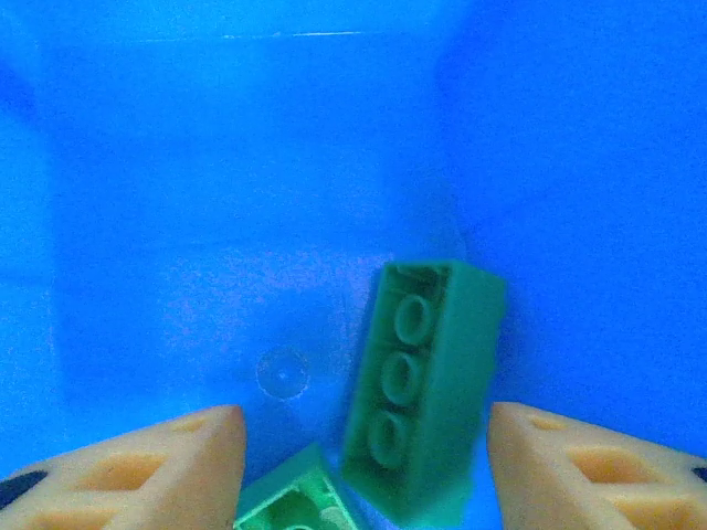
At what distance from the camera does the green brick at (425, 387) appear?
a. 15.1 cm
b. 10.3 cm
b
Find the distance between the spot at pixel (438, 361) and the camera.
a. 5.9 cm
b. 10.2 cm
b
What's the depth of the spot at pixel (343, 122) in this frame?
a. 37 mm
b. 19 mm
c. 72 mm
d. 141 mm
d
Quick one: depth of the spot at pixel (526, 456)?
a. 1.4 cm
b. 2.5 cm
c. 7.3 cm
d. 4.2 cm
c
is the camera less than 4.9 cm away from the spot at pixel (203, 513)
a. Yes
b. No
b
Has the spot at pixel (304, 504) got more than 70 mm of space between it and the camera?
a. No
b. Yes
b
